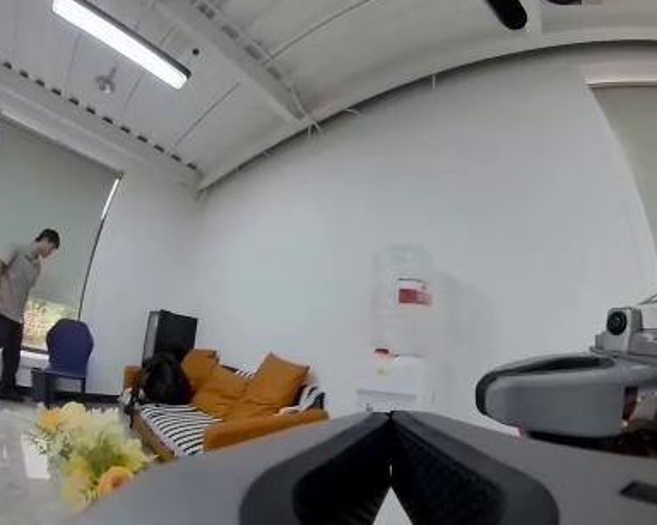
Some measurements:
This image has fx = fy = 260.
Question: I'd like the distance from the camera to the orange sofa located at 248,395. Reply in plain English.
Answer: 4.7 feet, roughly.

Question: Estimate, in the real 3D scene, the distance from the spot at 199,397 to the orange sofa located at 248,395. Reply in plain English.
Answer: My estimate is 1.8 feet.

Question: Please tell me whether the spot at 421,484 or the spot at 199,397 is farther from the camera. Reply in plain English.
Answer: I think the spot at 199,397.

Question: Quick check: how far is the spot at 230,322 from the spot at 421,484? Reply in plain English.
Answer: Straight line: 7.8 feet.

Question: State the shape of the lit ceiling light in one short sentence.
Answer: The ceiling light is long, narrow and straight, like a bar.

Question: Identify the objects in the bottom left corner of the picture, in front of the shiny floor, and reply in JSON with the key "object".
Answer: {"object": "flowers"}

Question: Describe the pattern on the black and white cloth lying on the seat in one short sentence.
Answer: The cloth has black and white stripes.

